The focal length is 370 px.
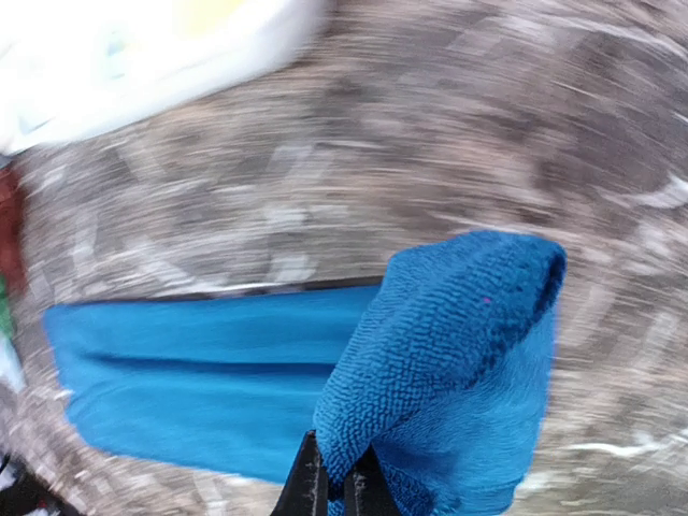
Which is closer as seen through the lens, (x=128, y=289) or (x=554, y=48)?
(x=554, y=48)

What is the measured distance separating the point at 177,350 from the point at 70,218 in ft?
0.676

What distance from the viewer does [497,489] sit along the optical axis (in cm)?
17.8

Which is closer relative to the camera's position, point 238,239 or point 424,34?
point 424,34

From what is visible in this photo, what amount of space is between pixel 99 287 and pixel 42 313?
14.6cm

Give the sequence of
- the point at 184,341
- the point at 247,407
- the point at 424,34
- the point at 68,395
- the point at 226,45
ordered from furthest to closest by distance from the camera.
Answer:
1. the point at 68,395
2. the point at 184,341
3. the point at 247,407
4. the point at 424,34
5. the point at 226,45

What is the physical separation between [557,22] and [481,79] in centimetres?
7.5

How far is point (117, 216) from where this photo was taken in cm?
29.9

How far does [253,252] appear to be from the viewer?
250 millimetres

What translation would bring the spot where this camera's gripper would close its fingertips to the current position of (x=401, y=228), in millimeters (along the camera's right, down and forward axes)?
(40, -70, 123)

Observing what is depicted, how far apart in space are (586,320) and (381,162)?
0.520 feet

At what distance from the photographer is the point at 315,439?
0.267 ft

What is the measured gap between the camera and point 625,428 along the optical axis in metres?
0.168

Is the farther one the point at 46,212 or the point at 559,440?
the point at 46,212

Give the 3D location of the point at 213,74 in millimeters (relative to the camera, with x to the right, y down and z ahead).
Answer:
(-80, -122, 216)

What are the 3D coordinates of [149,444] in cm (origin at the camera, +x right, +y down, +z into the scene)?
(-17.6, 17.7, 29.1)

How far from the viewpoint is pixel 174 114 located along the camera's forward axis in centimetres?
27.6

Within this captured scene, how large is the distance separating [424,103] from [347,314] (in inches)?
5.50

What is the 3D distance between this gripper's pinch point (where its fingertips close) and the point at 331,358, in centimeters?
13.7

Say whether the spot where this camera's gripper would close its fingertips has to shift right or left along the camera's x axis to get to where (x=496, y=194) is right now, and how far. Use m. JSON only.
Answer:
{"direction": "right", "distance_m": 0.094}

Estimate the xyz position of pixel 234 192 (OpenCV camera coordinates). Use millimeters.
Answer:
(-71, -47, 255)

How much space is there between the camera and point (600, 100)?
17.3cm

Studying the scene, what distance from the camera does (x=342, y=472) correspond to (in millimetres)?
73

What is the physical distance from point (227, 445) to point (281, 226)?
178 mm

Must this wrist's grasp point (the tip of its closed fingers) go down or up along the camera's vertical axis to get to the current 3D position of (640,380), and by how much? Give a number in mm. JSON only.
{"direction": "down", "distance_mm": 24}

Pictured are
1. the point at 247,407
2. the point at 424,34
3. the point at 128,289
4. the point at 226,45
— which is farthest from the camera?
the point at 128,289

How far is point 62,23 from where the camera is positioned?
0.827 feet
